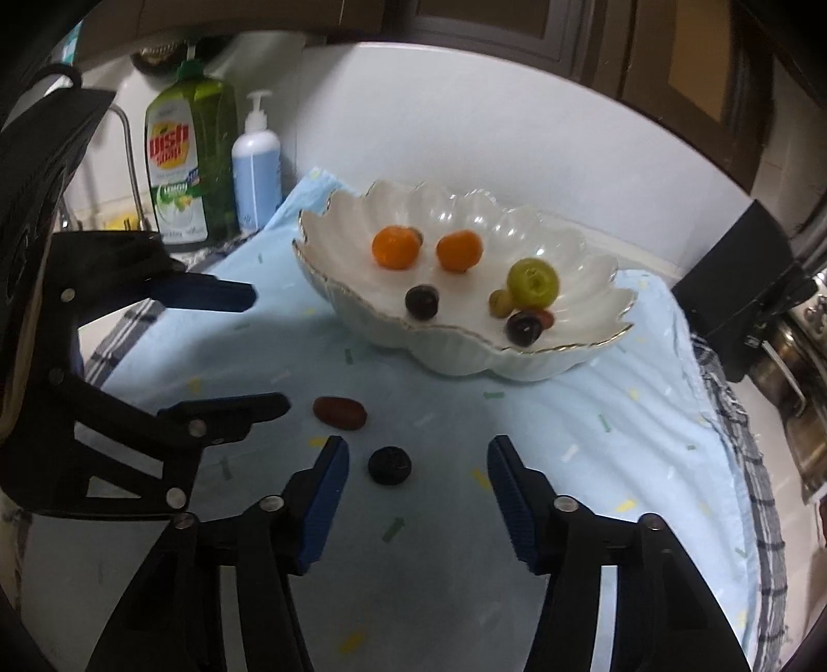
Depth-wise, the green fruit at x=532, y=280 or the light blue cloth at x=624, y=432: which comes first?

light blue cloth

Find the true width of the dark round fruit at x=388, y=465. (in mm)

23

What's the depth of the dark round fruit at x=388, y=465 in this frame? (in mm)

157

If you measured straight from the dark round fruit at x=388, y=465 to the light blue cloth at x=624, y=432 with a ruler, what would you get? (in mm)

175

